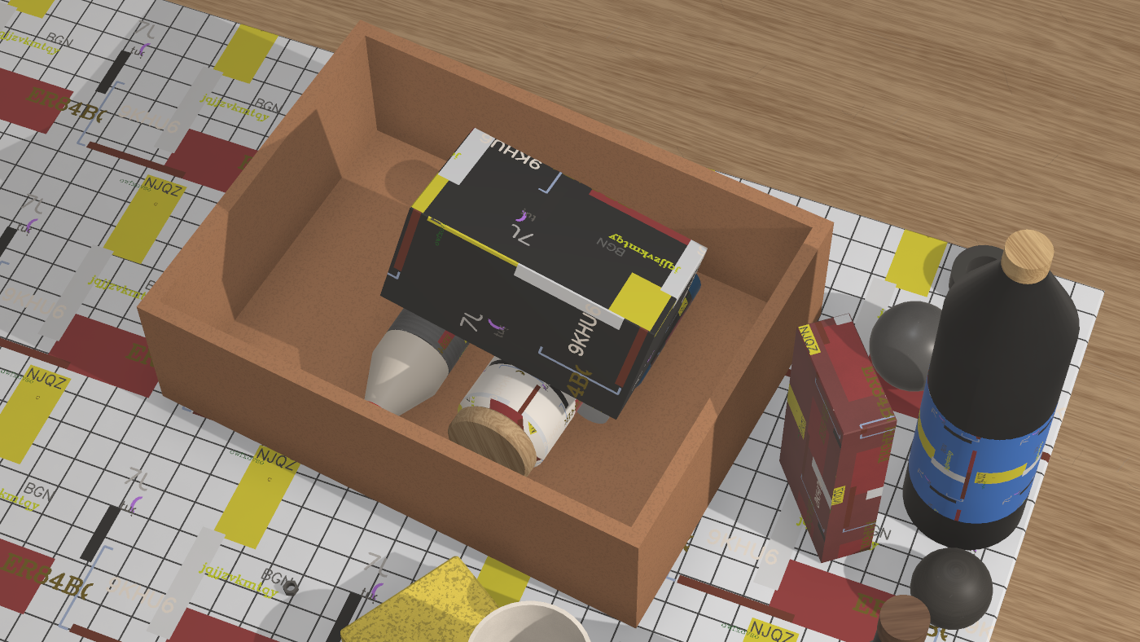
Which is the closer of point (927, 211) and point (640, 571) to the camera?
point (640, 571)

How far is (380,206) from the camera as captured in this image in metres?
1.850

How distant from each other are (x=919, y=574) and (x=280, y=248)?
21.74 inches

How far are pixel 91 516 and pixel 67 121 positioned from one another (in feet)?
1.204

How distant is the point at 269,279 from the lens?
1812 millimetres

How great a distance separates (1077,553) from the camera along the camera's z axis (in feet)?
8.555

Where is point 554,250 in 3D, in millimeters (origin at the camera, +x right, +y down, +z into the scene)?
(-10, -47, 1589)

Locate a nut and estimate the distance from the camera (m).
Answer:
[289, 584], 1.669 m

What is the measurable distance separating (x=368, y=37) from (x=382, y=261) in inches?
6.80

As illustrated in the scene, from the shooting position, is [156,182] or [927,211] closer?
[156,182]

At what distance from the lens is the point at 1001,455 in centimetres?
157.0

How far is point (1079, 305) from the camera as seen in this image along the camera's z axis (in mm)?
1796

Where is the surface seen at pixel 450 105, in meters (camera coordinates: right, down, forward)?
(-0.092, -0.165, 1.808)

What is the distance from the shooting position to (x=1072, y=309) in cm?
150.2

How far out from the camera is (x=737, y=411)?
1.659 meters

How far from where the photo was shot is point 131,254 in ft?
6.005

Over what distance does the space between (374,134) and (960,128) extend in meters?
1.231

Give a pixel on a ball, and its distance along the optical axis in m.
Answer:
(953, 587), 1.606 m

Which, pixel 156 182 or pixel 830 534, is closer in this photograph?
pixel 830 534
